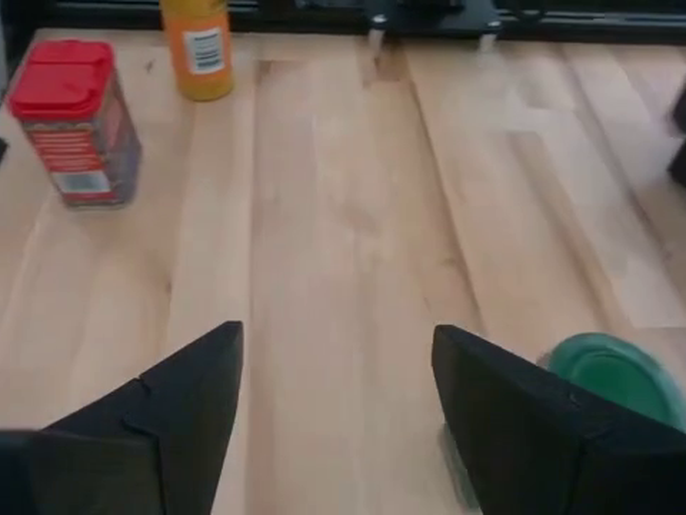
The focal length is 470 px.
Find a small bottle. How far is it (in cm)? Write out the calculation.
Location: (187, 37)
Edge pixels: (171, 51), (229, 45)
Apparent size = √((229 − 171)² + (51 − 45)²) = 58 px
Real size ≈ 4.3 cm
Distance from the camera = focal length × real size / apparent size = 470 × 4.3 / 58 = 34.8 cm
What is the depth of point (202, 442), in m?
0.077
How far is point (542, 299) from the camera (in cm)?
28.6
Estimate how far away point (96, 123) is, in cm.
25.5
